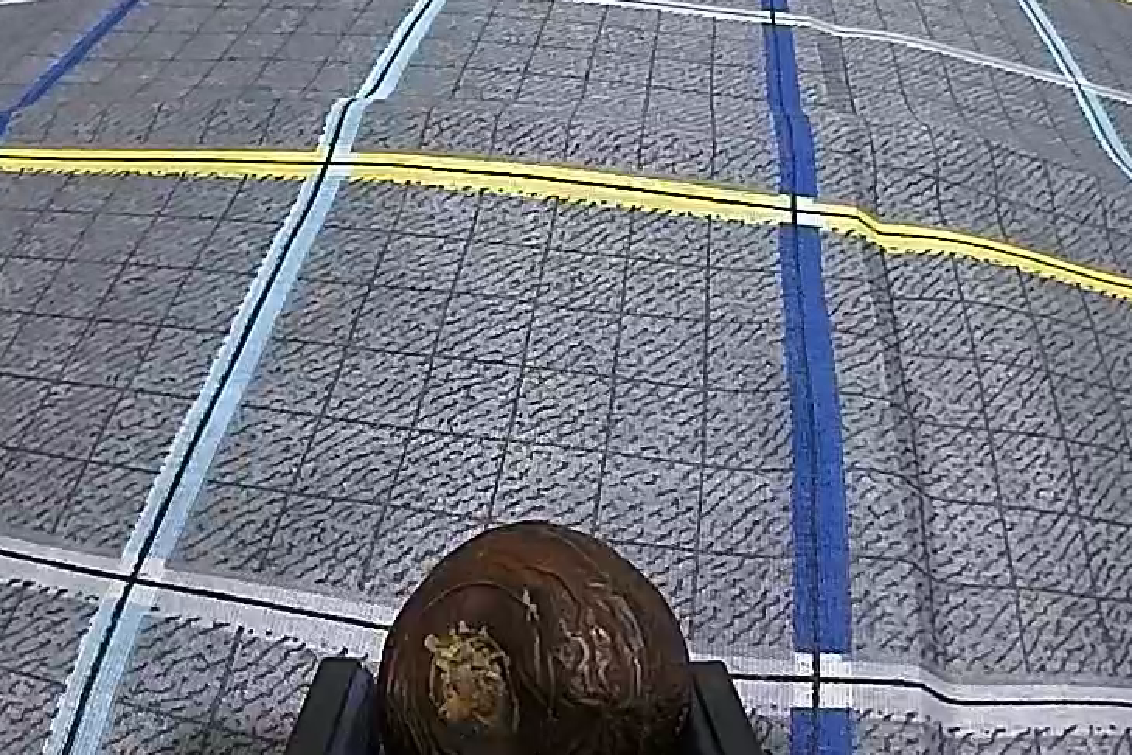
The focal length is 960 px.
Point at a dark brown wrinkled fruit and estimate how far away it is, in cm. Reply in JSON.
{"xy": [534, 664], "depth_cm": 10.0}
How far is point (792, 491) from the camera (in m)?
0.150
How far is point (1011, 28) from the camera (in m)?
0.273
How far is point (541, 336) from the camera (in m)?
0.173
